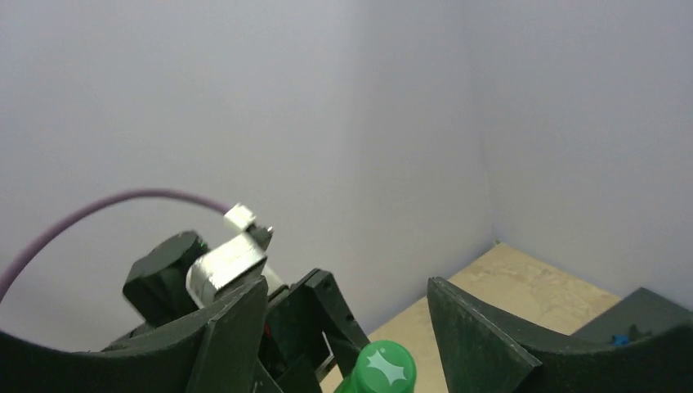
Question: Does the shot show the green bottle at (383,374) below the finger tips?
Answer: yes

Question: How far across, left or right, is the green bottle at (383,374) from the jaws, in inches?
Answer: right 0.7

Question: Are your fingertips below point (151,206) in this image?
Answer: yes

